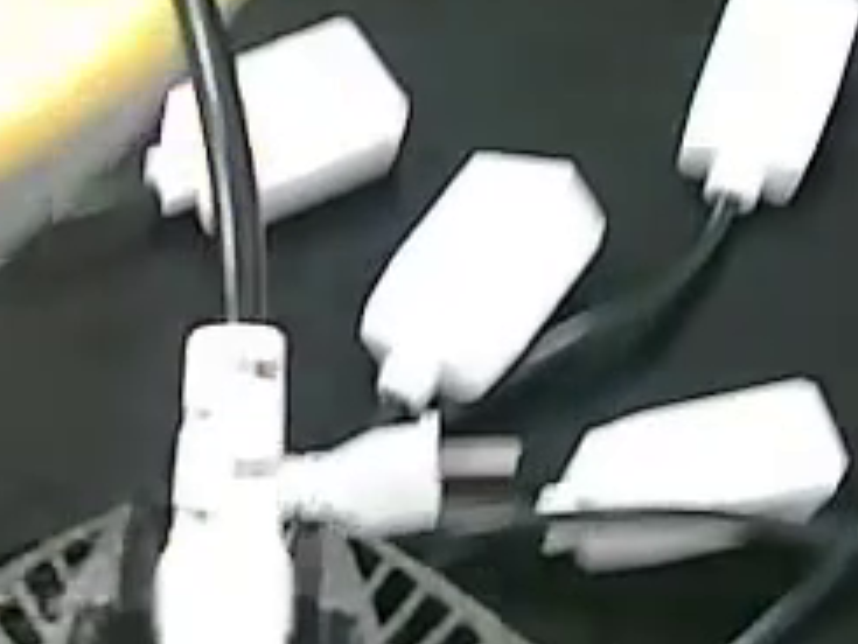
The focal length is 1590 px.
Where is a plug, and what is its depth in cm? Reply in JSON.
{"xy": [765, 96], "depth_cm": 35.0}
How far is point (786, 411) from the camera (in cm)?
31.1
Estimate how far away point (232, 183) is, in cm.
14.7
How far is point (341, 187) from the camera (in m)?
0.346
